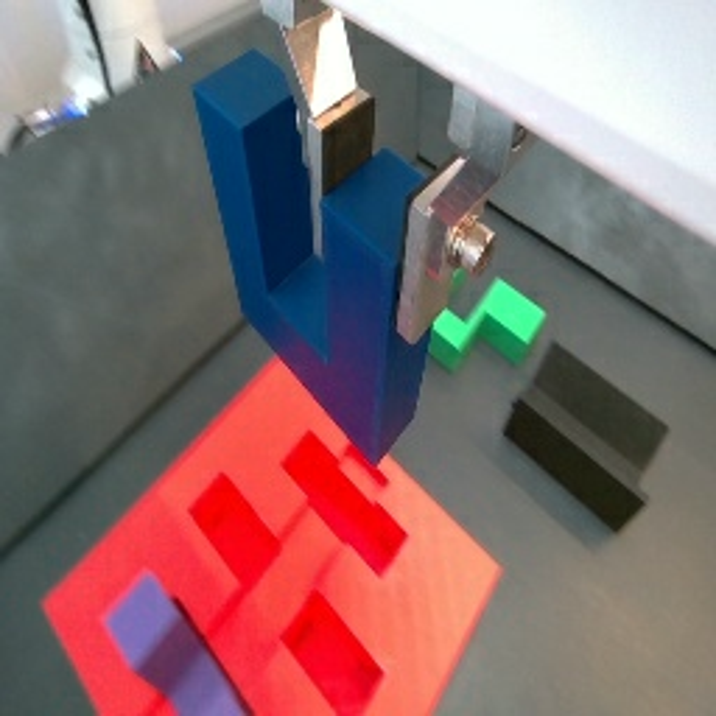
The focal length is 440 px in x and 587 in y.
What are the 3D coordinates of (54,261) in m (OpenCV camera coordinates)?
(-0.261, -0.066, 0.384)

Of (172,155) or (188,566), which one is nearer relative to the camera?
(188,566)

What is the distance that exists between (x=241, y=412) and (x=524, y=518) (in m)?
0.262

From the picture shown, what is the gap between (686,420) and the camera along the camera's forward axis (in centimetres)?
44.9

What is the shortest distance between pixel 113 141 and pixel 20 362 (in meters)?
0.172

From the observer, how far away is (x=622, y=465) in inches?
16.30

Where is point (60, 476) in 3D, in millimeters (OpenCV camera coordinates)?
(-259, 78, 388)

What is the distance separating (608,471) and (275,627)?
28.4 cm

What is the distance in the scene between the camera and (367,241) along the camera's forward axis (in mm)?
134

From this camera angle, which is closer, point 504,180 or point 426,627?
point 426,627

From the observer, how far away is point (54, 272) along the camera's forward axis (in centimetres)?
38.4

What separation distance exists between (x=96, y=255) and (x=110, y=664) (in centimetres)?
26.5

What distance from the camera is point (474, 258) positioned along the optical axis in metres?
0.114

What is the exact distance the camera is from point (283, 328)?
21.6 centimetres

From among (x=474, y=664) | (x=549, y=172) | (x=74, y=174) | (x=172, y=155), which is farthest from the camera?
(x=549, y=172)

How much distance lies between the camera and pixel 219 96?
16.8 cm

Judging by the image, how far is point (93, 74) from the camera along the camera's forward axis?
1.719ft

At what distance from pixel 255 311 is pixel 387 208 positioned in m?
0.111

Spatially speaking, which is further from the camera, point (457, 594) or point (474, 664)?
point (474, 664)

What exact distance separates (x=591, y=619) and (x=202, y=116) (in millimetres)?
391

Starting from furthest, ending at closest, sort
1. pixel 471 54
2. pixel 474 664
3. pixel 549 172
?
pixel 549 172
pixel 474 664
pixel 471 54

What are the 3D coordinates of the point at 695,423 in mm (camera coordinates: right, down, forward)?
(357, 49, 448)

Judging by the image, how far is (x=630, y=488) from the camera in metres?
0.357
